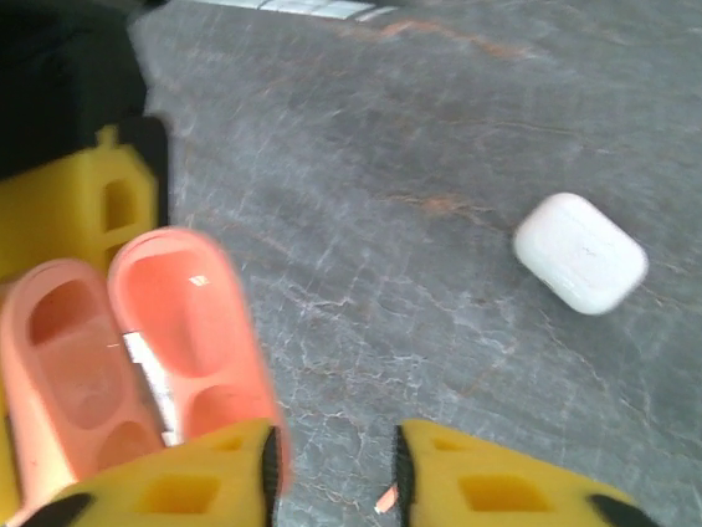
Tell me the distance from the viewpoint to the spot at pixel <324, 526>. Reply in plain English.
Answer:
Roughly 244 mm from the viewpoint.
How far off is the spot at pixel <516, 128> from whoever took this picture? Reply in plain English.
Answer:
Somewhere near 274 mm.
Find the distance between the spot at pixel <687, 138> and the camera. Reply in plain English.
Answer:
I'd say 265 mm.
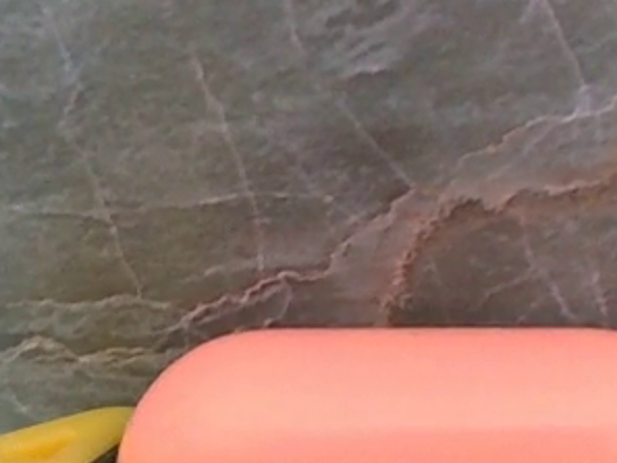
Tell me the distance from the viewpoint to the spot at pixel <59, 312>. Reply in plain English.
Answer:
Roughly 92 mm from the viewpoint.
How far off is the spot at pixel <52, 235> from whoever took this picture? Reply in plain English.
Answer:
Somewhere near 87 mm.
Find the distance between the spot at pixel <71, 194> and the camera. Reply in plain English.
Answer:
I'd say 85 mm.
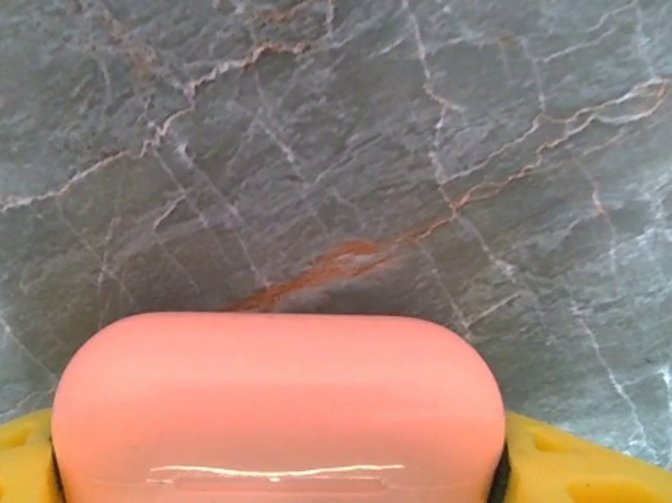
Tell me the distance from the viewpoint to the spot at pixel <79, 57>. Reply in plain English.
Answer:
Roughly 70 mm from the viewpoint.
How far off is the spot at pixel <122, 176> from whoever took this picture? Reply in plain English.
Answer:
Somewhere near 77 mm.
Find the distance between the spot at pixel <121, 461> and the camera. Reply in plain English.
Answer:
I'd say 69 mm.
